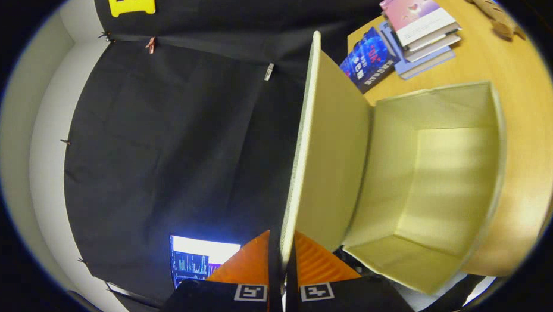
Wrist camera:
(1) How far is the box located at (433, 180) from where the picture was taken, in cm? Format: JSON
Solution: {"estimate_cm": 27.2}
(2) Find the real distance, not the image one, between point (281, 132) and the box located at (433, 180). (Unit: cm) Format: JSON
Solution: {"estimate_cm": 76.1}
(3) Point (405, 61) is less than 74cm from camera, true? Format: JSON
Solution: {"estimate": true}
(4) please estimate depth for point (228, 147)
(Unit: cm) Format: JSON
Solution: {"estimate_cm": 90.5}
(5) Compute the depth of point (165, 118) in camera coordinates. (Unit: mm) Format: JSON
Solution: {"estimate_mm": 832}
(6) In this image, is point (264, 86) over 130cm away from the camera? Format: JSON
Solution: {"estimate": false}
